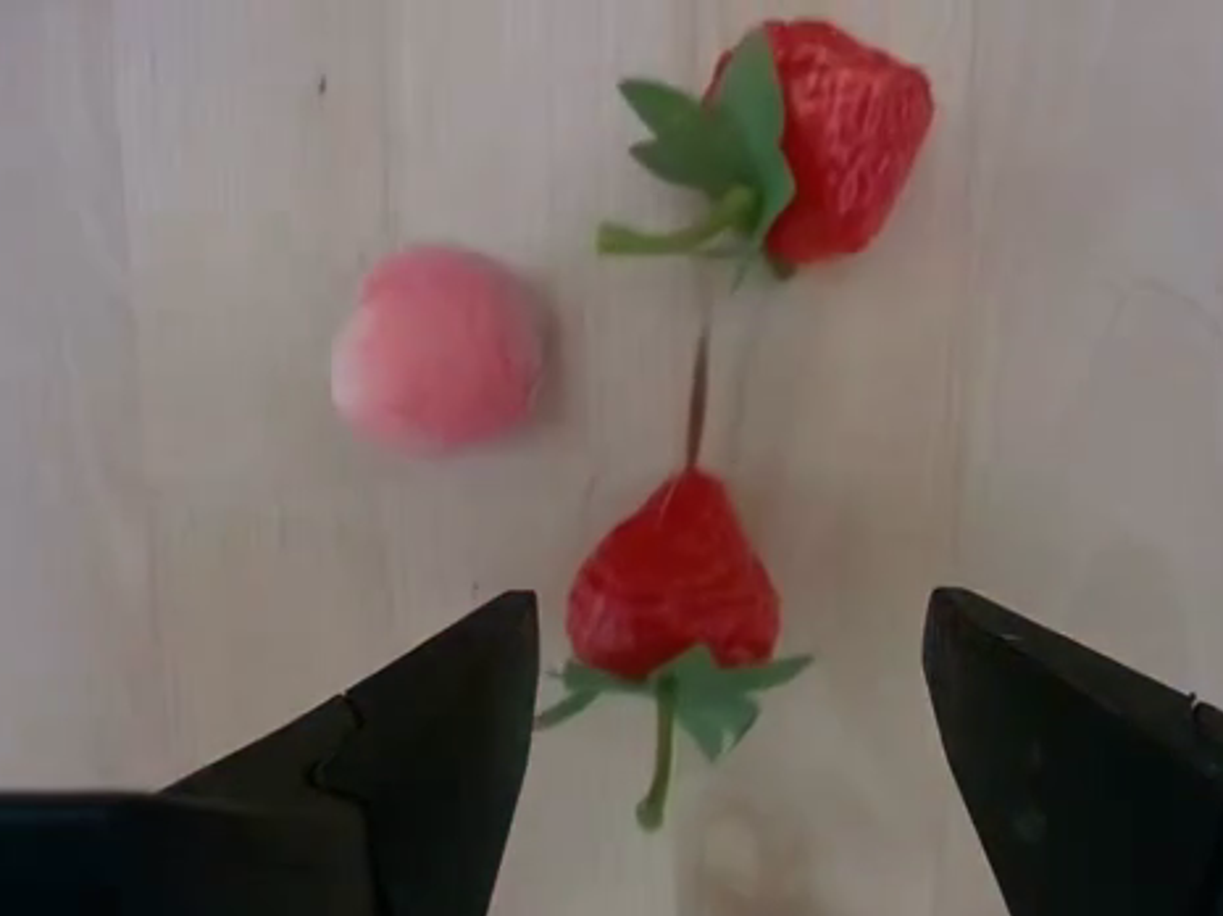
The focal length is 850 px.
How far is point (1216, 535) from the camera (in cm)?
13.1
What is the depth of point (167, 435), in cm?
14.0
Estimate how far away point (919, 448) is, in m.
0.132
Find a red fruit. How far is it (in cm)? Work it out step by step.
Location: (674, 590)
Endpoints: (572, 641), (753, 550)
Span in pixels = √((753 − 572)² + (641 − 550)²) = 203 px
True span ≈ 2.8 cm
Distance = focal length × true span / span in pixels = 850 × 2.8 / 203 = 11.7 cm
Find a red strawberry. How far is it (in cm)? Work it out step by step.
Location: (798, 140)
Endpoints: (652, 131), (917, 154)
Span in pixels = √((917 − 652)² + (154 − 131)²) = 266 px
True span ≈ 3.5 cm
Distance = focal length × true span / span in pixels = 850 × 3.5 / 266 = 11.2 cm
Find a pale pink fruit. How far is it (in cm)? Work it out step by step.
Location: (435, 343)
Endpoints: (332, 350), (540, 350)
Span in pixels = 540 − 332 = 208 px
True span ≈ 2.8 cm
Distance = focal length × true span / span in pixels = 850 × 2.8 / 208 = 11.4 cm
